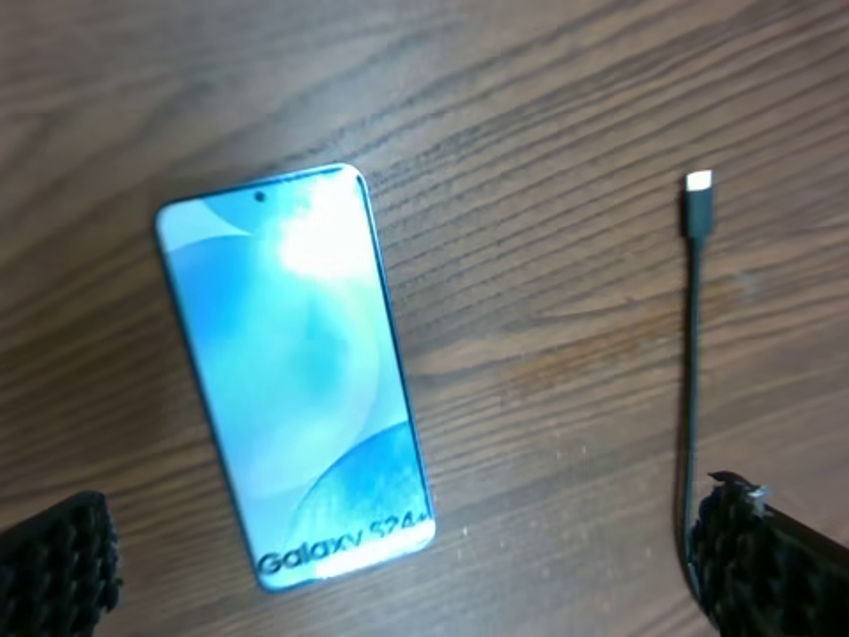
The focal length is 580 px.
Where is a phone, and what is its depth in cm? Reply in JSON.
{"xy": [267, 241], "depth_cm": 20.5}
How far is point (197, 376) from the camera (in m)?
0.210
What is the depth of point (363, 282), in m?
0.215
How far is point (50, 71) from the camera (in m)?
0.188
